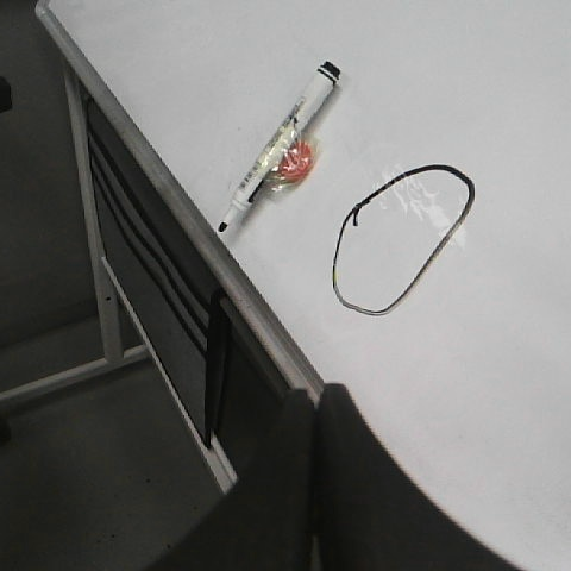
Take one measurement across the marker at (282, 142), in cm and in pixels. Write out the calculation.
Actual size ≈ 13.6 cm
Opposite edges: (222, 231), (334, 66)
Apparent size = sqrt((334 - 222)^2 + (231 - 66)^2) = 199 px
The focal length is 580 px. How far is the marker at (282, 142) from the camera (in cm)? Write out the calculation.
Distance from the camera = focal length * actual size / apparent size = 580 * 13.6 / 199 = 39.6 cm
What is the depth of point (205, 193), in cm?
46.4
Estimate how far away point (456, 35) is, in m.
0.355
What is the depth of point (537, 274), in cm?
29.6
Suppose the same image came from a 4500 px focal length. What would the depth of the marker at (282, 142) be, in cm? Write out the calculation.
Distance from the camera = focal length * actual size / apparent size = 4500 * 13.6 / 199 = 307.5 cm
